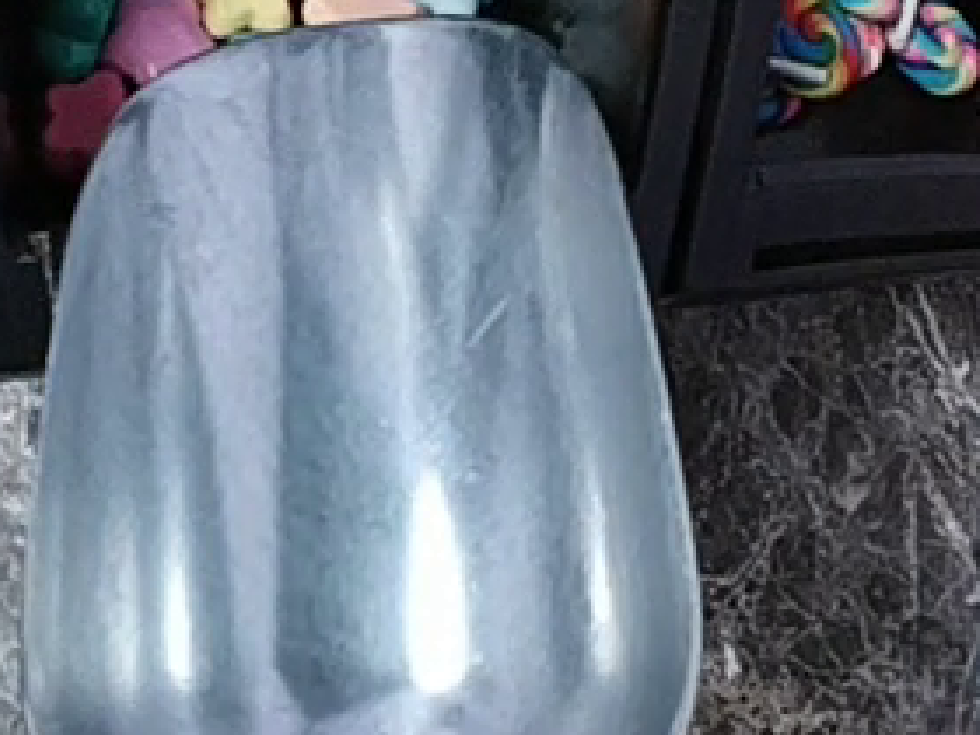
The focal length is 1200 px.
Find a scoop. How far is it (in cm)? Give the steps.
Position in the image: (362, 593)
Edge pixels: (26, 616), (698, 616)
Apparent size = 698 − 26 = 672 px
True size ≈ 5.8 cm
Distance = focal length × true size / apparent size = 1200 × 5.8 / 672 = 10.4 cm
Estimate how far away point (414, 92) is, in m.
0.119
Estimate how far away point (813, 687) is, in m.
0.282
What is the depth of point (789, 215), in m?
0.208
